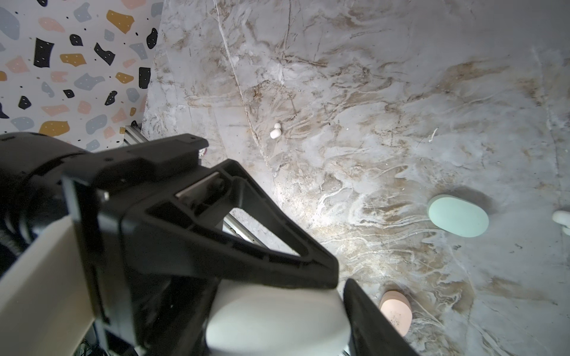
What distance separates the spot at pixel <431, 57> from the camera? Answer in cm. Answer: 25.8 cm
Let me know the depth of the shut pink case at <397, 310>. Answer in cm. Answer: 29.0 cm
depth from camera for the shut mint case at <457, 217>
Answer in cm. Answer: 24.5 cm
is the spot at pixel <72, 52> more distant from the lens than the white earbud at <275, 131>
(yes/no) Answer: Yes
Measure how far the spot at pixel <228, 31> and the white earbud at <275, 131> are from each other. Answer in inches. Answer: 8.4 in
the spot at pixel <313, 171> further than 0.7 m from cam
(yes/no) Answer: No
